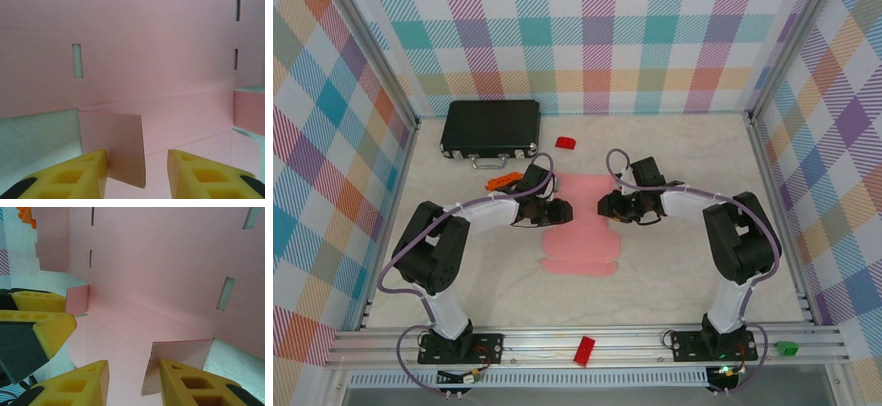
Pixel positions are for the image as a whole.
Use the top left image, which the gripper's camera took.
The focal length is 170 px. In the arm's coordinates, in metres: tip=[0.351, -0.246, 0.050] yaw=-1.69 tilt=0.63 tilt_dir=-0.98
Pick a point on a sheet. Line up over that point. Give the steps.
Sheet: at (152, 53)
Going straight down, the gripper lands at: (137, 159)
Offset right in the image: about 0.027 m
Offset up in the image: about 0.062 m
Image right, in the arm's axes = (cos(yaw), sin(yaw)) = (cos(-1.69), sin(-1.69)) = (-0.119, -0.993)
Image up, in the arm's axes = (-sin(yaw), cos(yaw)) = (0.993, -0.119)
Move = offset right * image right + offset up * image up = 0.027 * (-0.119, -0.993) + 0.062 * (0.993, -0.119) = (0.058, -0.034) m
New position = tip + move = (0.351, -0.246) + (0.058, -0.034) = (0.409, -0.280) m
Length of the move = sqrt(0.058^2 + (-0.034)^2) = 0.067 m
Already lined up (within 0.02 m)? 0.067 >= 0.02, so no
